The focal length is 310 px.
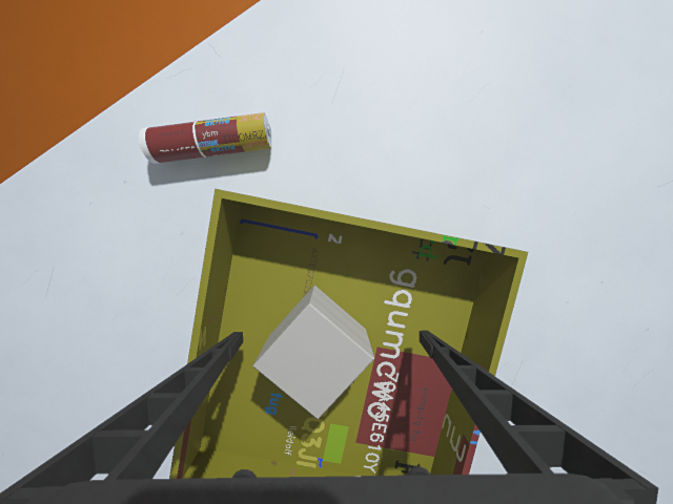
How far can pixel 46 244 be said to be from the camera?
0.592 ft

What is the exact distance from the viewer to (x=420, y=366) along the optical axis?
0.188m

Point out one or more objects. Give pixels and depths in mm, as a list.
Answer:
- battery (206, 138): 158 mm
- cube (315, 353): 144 mm
- tray (376, 294): 183 mm

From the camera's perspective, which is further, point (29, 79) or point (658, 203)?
point (29, 79)

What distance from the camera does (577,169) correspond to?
0.179 metres

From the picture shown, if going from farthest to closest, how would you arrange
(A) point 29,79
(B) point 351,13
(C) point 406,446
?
(A) point 29,79, (C) point 406,446, (B) point 351,13

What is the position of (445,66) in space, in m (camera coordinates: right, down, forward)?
(0.061, -0.104, 0.172)

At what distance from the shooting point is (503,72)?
17.3 centimetres

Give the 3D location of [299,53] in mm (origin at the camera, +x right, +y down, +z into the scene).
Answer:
(-21, -111, 171)

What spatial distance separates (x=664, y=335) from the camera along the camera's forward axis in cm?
19.1

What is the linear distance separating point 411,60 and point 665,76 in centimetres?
14.5

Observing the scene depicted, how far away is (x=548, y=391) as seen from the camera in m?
0.194

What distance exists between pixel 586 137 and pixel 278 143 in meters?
0.178

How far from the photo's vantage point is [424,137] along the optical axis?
17.6 centimetres

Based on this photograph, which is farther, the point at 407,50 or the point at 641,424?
the point at 641,424

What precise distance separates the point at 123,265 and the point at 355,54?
18.1 cm

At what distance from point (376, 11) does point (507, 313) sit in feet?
0.575

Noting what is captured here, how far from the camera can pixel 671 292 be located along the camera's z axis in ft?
0.616
